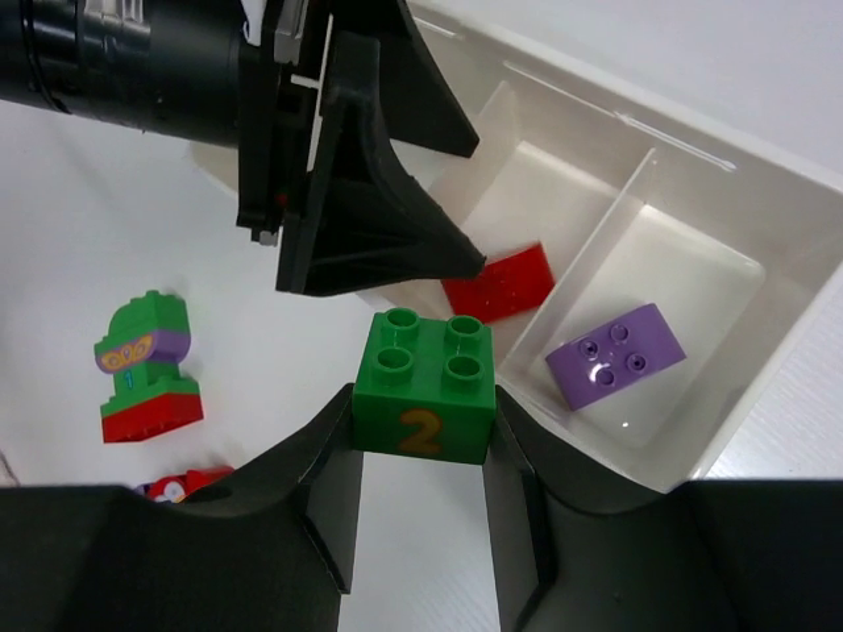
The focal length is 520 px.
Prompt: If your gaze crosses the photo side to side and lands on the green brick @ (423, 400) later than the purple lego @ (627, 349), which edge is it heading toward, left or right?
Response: left

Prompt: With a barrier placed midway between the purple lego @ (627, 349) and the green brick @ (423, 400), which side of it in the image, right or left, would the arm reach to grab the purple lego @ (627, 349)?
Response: right

